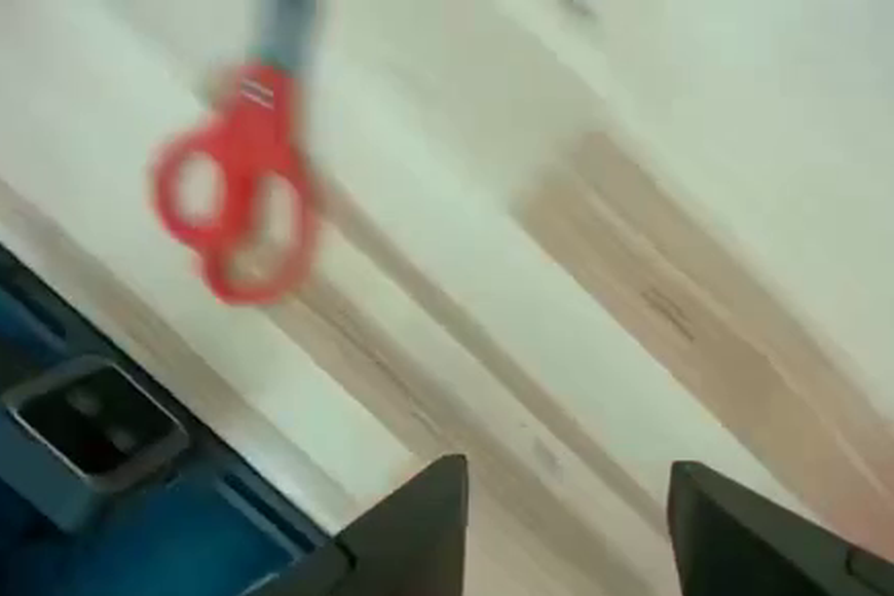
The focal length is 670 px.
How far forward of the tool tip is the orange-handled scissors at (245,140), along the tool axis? ~13.4cm.
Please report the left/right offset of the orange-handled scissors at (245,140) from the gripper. Left: 9.6cm.
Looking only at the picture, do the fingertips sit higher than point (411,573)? Yes.
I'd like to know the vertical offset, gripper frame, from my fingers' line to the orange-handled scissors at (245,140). Up: 5.0cm.
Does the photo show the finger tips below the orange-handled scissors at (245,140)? Yes.
